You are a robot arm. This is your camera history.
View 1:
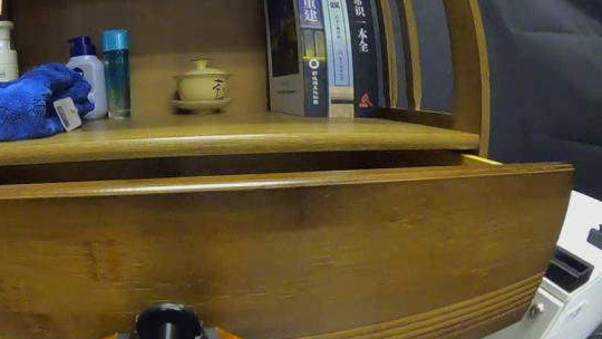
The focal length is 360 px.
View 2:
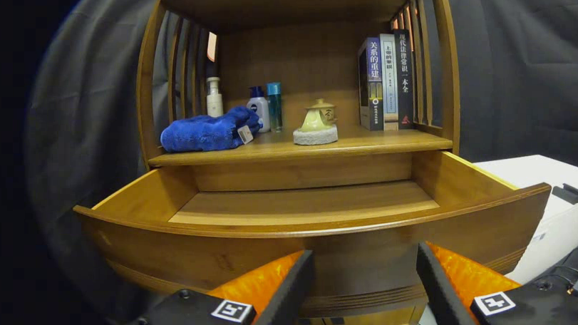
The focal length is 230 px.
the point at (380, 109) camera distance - 18.9 inches
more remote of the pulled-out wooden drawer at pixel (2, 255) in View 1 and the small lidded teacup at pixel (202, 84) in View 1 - the small lidded teacup
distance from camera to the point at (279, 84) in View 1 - 21.7 inches
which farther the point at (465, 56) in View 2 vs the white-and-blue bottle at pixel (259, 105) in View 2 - the point at (465, 56) in View 2
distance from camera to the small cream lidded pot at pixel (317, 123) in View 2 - 15.3 inches
